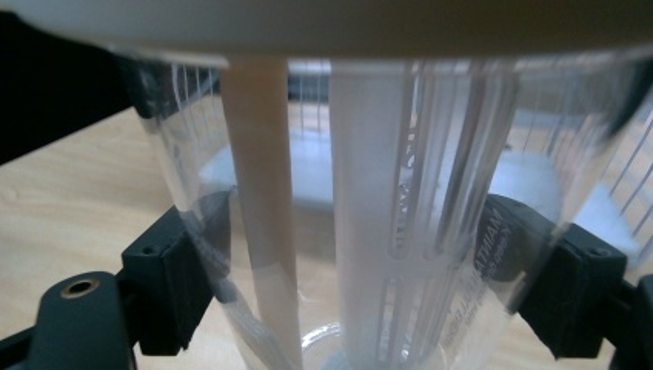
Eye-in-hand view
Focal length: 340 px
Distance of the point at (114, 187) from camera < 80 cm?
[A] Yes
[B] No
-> A
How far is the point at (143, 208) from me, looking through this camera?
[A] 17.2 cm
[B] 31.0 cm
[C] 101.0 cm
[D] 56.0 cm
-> B
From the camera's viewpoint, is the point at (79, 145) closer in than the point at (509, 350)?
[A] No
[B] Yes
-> A
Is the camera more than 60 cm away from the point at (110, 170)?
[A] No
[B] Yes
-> A
